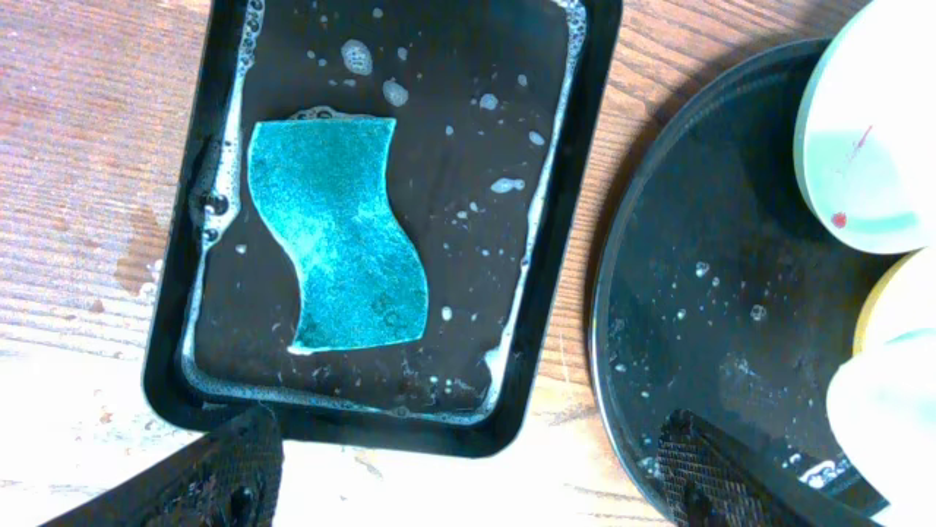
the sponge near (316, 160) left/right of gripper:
left
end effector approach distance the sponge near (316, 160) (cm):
17.4
